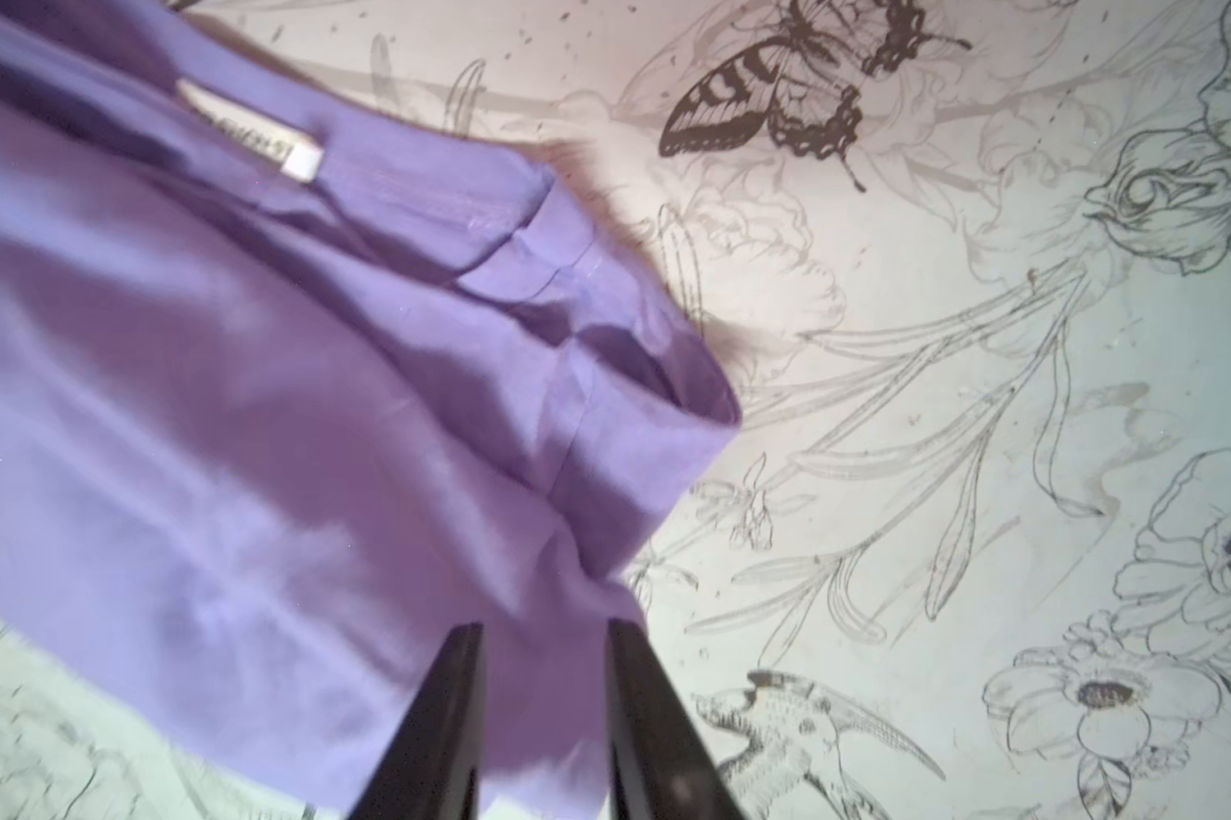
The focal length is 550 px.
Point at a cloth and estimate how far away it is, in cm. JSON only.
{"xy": [396, 330], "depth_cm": 18.4}
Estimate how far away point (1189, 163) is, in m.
0.17
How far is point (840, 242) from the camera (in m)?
0.18
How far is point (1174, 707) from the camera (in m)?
0.24
